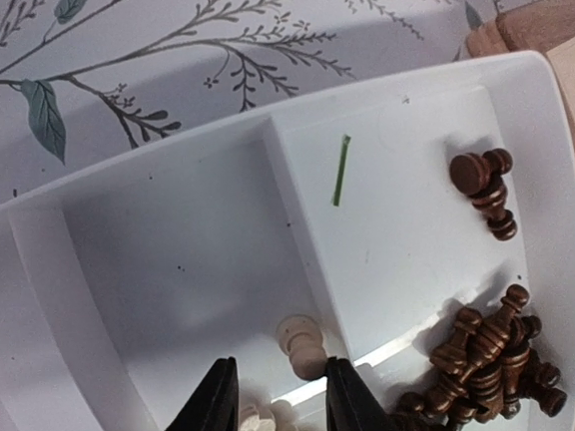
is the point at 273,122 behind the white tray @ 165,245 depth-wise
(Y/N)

N

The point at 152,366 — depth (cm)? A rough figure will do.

11 cm

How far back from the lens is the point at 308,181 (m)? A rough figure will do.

0.12 m

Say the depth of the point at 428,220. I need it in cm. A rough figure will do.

12 cm

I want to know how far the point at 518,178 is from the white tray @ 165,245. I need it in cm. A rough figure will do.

15 cm

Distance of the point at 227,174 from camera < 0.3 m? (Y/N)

Y

